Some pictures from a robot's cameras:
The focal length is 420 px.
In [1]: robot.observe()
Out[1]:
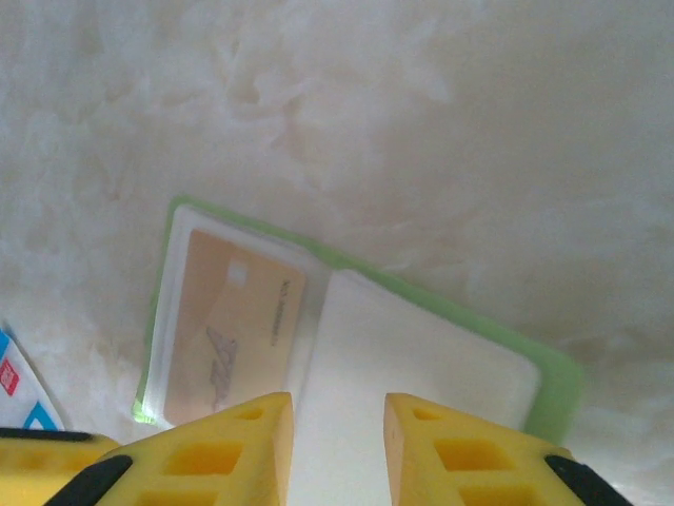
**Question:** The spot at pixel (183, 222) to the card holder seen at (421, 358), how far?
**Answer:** 109 millimeters

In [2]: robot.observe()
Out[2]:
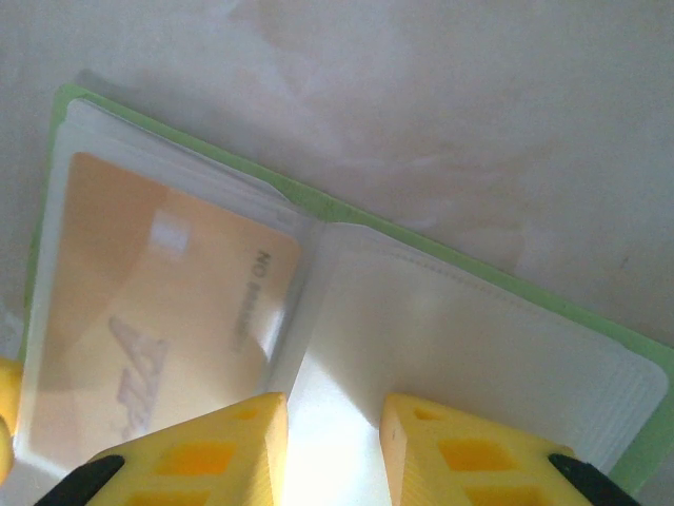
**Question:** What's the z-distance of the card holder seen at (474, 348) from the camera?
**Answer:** 83 millimeters

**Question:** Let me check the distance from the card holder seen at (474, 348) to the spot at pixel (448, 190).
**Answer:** 32 millimeters

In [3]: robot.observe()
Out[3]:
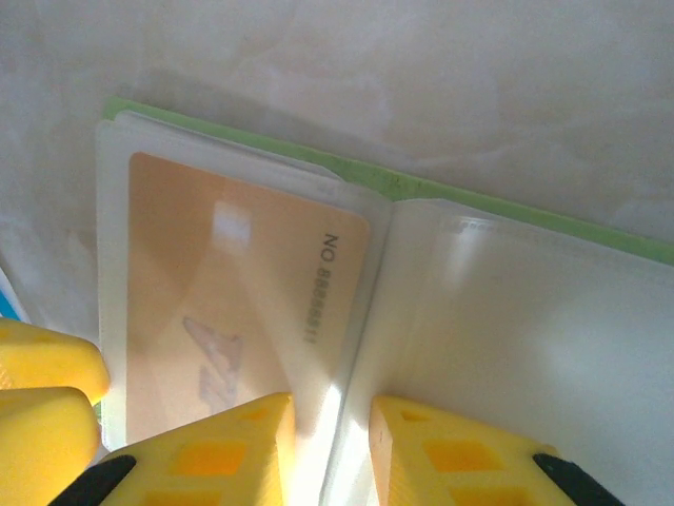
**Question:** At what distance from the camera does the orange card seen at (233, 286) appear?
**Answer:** 100 millimeters

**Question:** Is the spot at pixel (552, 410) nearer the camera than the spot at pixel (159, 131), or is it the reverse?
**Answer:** the spot at pixel (552, 410)

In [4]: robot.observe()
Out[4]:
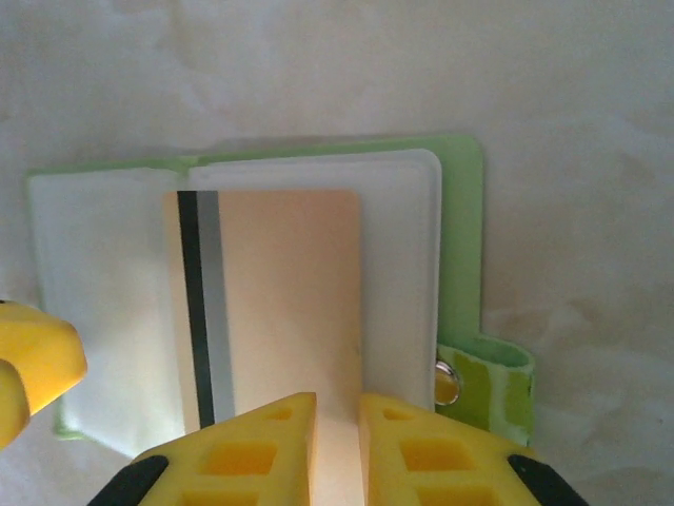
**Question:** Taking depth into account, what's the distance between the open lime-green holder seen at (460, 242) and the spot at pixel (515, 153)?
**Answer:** 20 millimeters

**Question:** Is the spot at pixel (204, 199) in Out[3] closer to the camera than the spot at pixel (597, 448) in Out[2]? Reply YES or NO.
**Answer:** NO

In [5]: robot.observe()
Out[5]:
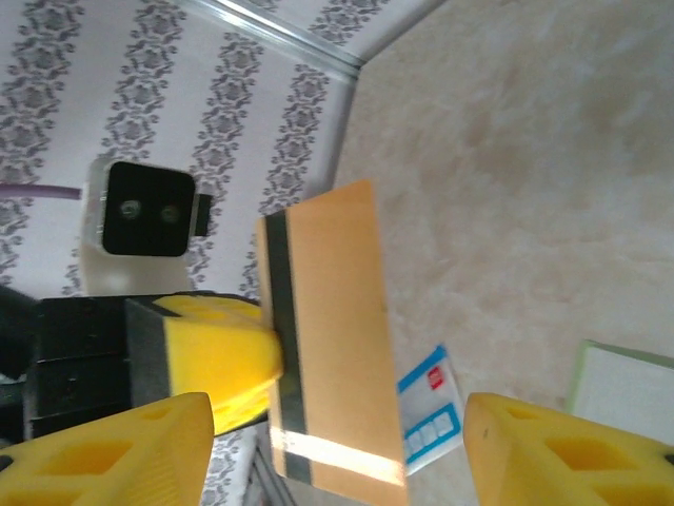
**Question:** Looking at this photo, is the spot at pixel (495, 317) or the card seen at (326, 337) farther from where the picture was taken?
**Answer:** the spot at pixel (495, 317)

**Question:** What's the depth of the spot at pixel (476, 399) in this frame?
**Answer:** 87 millimeters

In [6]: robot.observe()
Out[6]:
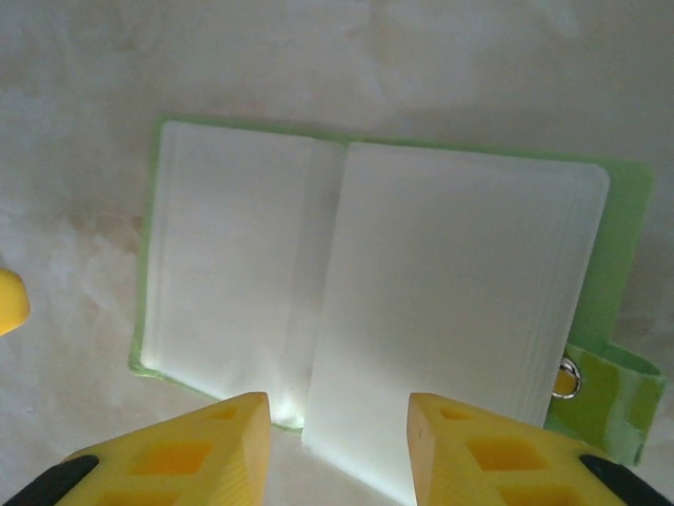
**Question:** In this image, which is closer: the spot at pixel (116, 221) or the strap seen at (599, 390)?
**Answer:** the strap seen at (599, 390)

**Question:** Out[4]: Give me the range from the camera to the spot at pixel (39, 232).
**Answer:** 153 millimeters

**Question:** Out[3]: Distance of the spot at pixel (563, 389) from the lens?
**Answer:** 73 millimeters

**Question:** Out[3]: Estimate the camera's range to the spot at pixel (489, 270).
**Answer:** 74 millimeters

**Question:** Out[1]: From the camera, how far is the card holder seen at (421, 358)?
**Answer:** 127 millimeters

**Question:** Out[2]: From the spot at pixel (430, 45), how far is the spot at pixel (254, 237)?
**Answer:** 52 millimeters

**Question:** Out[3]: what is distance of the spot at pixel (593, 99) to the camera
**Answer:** 62 millimeters

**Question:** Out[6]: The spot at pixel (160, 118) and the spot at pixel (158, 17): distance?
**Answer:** 37 millimeters

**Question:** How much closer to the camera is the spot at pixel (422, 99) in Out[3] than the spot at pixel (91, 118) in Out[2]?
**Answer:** 23 millimeters

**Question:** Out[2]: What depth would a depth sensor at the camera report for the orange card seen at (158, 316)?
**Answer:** 99 millimeters

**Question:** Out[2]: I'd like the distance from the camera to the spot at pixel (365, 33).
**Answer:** 83 millimeters

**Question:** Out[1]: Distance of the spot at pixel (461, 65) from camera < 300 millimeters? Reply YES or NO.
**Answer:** YES

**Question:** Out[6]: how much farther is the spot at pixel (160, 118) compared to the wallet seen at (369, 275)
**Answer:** 43 millimeters

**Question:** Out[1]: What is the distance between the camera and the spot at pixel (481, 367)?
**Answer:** 119 millimeters

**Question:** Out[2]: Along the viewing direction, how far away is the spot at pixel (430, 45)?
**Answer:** 79 millimeters

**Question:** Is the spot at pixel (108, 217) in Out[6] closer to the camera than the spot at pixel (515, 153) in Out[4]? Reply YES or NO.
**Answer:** NO

